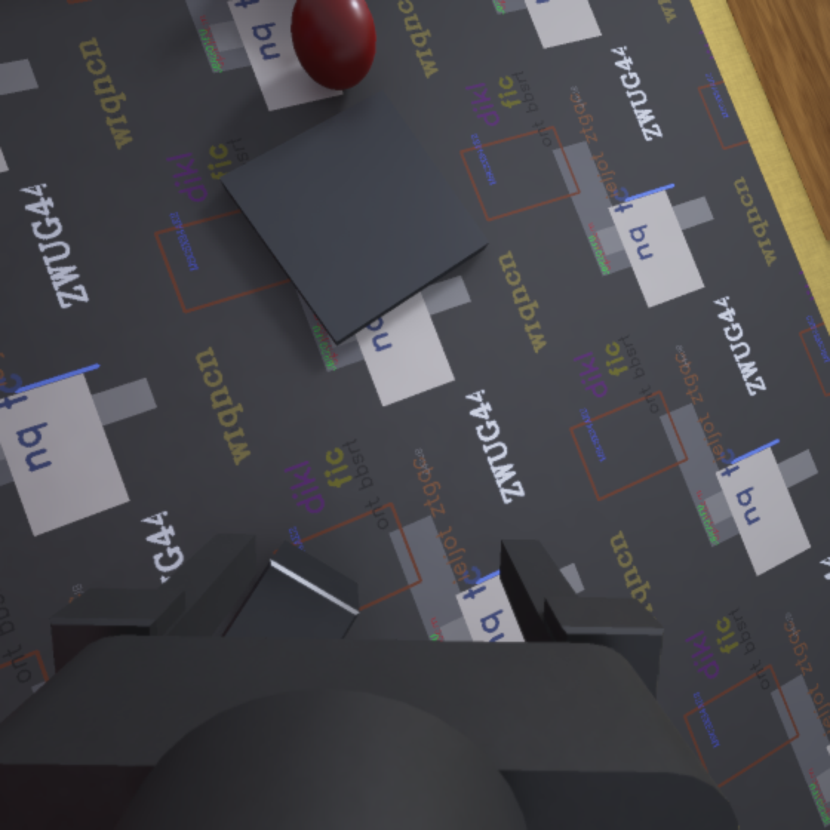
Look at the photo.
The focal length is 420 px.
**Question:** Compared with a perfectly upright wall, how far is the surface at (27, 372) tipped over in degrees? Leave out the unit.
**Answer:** 90

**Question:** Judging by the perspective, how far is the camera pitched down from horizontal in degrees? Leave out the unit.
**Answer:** 80

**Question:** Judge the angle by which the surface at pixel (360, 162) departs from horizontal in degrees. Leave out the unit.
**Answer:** 0

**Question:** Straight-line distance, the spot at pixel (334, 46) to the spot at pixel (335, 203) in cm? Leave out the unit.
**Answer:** 6.9

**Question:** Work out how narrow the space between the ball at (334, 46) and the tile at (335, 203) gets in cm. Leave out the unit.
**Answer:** 0.8

